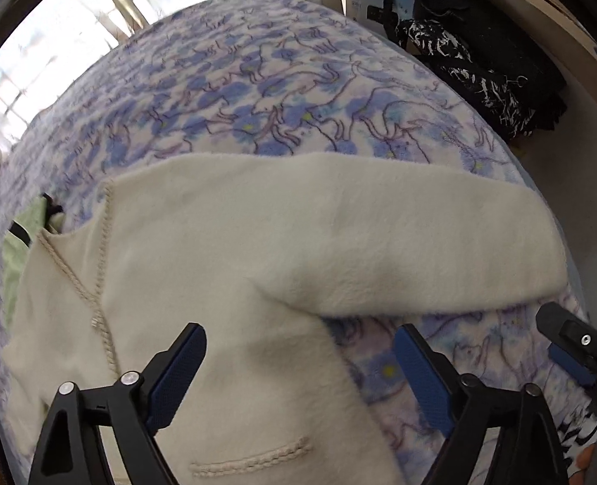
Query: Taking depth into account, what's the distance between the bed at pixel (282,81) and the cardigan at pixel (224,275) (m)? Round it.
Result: 0.31 m.
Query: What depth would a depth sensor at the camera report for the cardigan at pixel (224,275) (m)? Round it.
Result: 0.26 m.
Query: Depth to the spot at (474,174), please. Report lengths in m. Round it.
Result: 0.27 m.
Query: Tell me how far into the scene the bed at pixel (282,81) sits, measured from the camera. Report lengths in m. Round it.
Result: 0.35 m.
